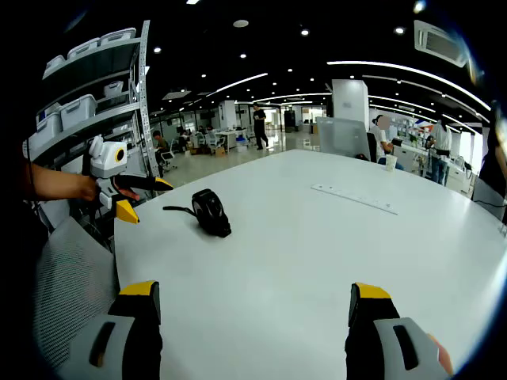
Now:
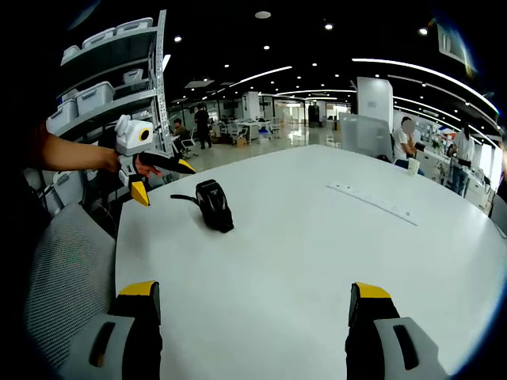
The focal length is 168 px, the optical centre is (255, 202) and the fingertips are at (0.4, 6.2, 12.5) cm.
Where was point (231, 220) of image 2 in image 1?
[228, 225]
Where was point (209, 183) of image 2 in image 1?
[205, 192]
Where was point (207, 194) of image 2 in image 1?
[205, 202]
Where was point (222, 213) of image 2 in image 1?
[219, 219]
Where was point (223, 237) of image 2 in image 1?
[222, 243]
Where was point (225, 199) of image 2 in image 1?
[221, 207]
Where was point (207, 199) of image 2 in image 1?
[205, 208]
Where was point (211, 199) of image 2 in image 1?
[209, 207]
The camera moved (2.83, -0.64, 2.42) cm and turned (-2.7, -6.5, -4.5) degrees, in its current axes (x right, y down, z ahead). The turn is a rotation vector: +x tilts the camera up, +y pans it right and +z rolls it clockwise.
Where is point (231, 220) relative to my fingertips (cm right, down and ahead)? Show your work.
Same point in image 1: (228, 225)
Lens distortion: small
With the camera's turn undone = (228, 225) rotated by (2.7, 6.5, 4.5) degrees = (246, 215)
Disparity in x = 246 − 231 = 15 px
Pixels from centre = 246 − 255 = -9 px
Depth = (focal length × move right − pixels from centre × move ahead) ÷ disparity = (168 × 2.83 − (-9) × 2.42) ÷ 15 = (475.44 − (-21.78)) ÷ 15 = 497.22 ÷ 15 = 33.1 cm
Right of the camera = (x − centre x) × depth ÷ focal length = (231 − 255) × 33.1 ÷ 168 = -4.7 cm
Down from the camera = (y − centre y) × depth ÷ focal length = (220 − 202) × 33.1 ÷ 168 = 3.5 cm
Offset = (right, down, depth) − fingertips = (-4.7, 3.5, 33.1) − (0.4, 6.2, 12.5) = (-5.1, -2.7, 20.6) cm
Would the fingertips close on that exact spot? no
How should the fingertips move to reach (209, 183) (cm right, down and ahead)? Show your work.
Same point in image 1: (205, 192)
Lens distortion: small
With the camera's turn undone = (205, 192) rotated by (2.7, 6.5, 4.5) degrees = (226, 181)
Disparity in x = 226 − 209 = 17 px
Pixels from centre = 226 − 255 = -29 px
Depth = (focal length × move right − pixels from centre × move ahead) ÷ disparity = (168 × 2.83 − (-29) × 2.42) ÷ 17 = (475.44 − (-70.18)) ÷ 17 = 545.62 ÷ 17 = 32.1 cm
Right of the camera ≈ -9.0 cm
Down from the camera ≈ -3.8 cm
Offset = (right, down, depth) − fingertips = (-9.0, -3.8, 32.1) − (0.4, 6.2, 12.5) = (-9.4, -10.0, 19.6) cm
Would the fingertips close on that exact spot? no
